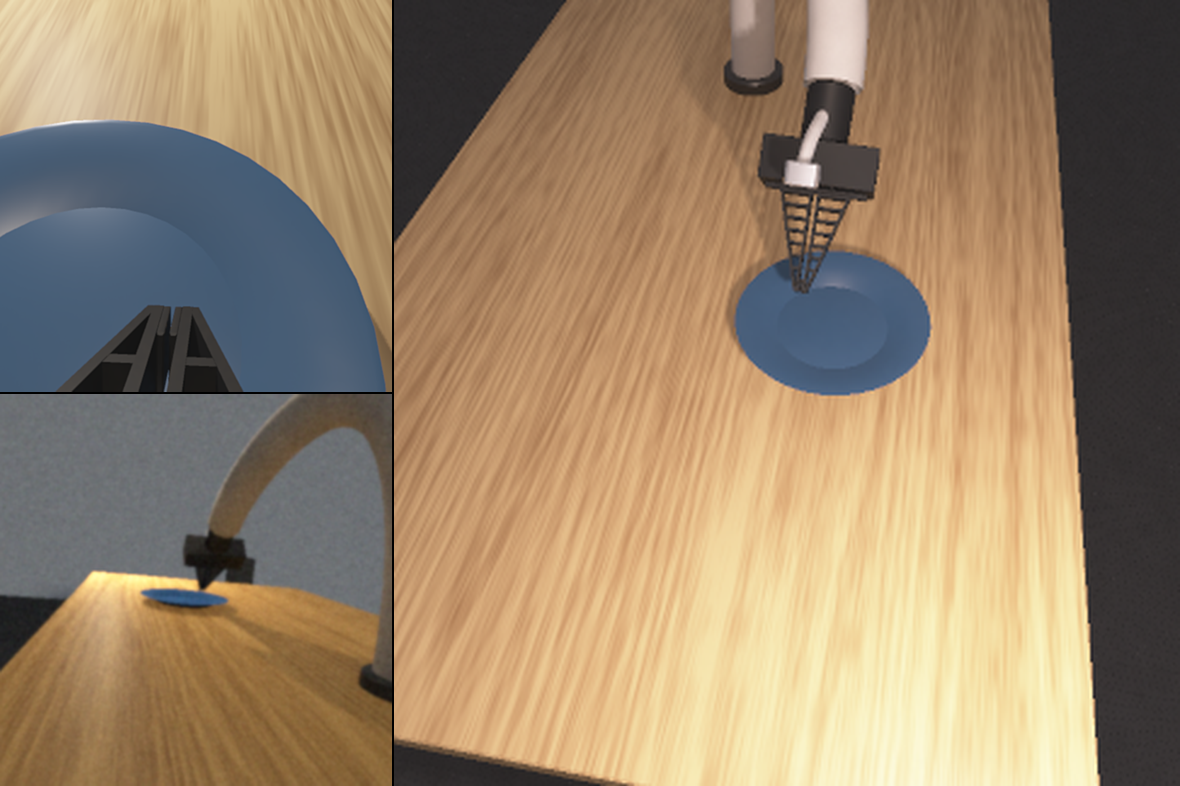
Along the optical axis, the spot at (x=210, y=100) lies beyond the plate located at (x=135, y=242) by 6.8cm.
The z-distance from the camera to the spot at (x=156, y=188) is 18.3cm.
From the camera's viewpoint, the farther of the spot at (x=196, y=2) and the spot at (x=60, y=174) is the spot at (x=196, y=2).
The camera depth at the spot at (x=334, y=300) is 14.2cm.
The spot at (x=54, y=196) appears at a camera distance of 18.2cm.
